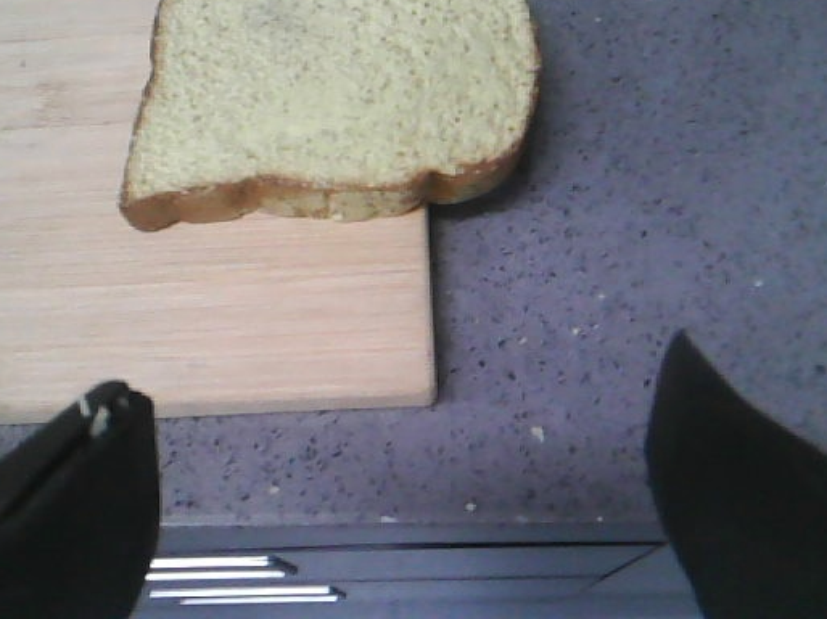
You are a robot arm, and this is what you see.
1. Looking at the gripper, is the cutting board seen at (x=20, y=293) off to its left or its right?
My answer: left.
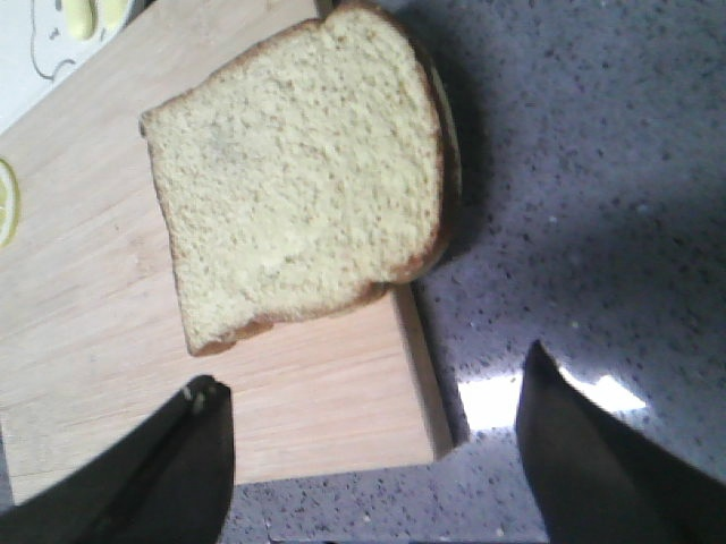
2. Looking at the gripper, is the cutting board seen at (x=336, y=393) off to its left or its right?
My answer: left.
